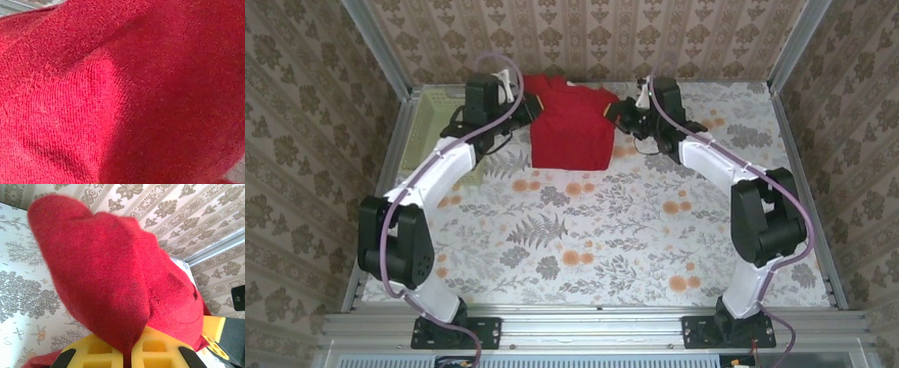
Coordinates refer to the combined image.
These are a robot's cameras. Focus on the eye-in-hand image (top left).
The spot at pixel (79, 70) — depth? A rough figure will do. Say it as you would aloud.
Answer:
Ninety-four millimetres
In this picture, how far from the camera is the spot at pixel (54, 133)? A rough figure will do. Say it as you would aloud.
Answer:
One hundred two millimetres
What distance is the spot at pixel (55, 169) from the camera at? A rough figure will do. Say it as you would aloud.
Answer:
One hundred six millimetres
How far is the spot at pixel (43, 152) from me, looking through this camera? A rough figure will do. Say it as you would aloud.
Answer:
One hundred five millimetres
